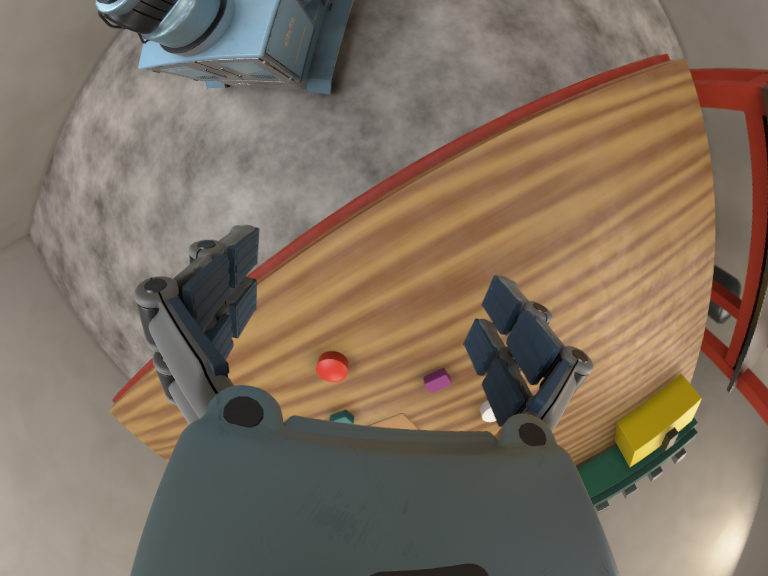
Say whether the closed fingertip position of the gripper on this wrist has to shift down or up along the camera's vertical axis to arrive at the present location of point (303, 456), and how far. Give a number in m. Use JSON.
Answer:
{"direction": "down", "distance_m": 0.025}

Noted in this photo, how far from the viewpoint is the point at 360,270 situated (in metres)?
0.42

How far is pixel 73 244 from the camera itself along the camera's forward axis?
122.0cm

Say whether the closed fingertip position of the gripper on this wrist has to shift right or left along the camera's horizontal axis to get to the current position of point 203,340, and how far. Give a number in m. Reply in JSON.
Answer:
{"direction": "left", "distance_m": 0.037}

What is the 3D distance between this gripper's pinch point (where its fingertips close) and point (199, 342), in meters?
0.10

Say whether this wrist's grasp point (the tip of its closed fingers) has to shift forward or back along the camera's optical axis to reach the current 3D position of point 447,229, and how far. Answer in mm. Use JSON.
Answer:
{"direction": "forward", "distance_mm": 246}

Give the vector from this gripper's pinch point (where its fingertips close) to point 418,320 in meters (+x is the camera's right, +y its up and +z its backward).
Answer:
(0.061, -0.050, -0.314)

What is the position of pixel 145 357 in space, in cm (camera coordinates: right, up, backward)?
(-180.1, -52.5, -164.6)

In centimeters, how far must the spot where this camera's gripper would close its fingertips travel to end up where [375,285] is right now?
28.6

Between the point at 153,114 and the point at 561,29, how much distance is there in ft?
6.57

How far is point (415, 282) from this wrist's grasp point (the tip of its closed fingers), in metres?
0.29

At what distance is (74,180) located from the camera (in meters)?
1.02

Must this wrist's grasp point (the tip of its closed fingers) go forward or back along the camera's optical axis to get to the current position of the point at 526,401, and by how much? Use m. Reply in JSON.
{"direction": "back", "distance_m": 0.036}

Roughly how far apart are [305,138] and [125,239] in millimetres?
1262

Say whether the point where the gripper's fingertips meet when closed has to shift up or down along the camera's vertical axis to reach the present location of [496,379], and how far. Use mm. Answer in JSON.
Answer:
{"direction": "down", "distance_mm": 41}

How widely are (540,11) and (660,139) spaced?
1110 millimetres

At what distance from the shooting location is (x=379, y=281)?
16.98 inches

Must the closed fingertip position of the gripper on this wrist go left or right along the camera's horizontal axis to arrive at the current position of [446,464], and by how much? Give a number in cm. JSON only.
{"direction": "right", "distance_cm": 1.7}

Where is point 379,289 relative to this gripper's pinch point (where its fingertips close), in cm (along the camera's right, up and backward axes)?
(-0.1, 0.0, -28.8)

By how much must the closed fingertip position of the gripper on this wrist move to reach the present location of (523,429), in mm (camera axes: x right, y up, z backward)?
(38, -30, 92)
